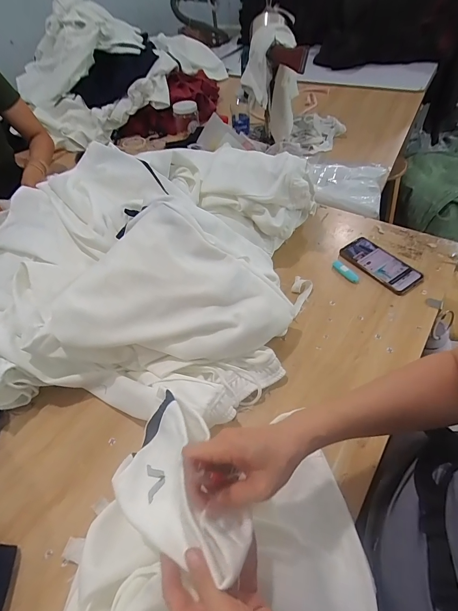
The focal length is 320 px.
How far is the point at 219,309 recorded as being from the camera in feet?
1.657

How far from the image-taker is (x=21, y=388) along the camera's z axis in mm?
506

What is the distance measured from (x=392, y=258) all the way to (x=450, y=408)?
16.66 inches

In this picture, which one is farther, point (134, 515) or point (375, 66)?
point (375, 66)

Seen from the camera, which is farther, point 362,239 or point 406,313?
point 362,239

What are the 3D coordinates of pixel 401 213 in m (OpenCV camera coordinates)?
(0.729, -0.390, 1.340)

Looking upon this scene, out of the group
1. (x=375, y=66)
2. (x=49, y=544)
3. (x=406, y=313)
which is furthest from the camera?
(x=375, y=66)

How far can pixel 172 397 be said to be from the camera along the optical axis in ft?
1.385

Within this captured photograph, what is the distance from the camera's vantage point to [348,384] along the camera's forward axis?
20.62 inches

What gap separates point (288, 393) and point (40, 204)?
0.573 meters

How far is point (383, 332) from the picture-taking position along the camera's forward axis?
578 millimetres

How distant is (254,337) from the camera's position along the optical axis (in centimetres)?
52.2

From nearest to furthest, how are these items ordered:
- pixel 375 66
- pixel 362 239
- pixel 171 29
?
pixel 362 239, pixel 375 66, pixel 171 29

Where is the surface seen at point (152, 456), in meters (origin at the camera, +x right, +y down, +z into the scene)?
(-0.094, 0.185, 0.388)

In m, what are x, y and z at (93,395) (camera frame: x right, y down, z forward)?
(-0.233, 0.155, 0.543)

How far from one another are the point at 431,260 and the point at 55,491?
0.796m

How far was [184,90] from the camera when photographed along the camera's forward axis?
121.2cm

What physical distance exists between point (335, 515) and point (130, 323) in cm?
38.4

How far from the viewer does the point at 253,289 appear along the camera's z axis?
0.527m

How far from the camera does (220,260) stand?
516mm

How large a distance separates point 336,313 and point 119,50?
4.026ft

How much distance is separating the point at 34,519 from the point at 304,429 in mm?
398

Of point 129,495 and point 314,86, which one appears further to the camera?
point 314,86
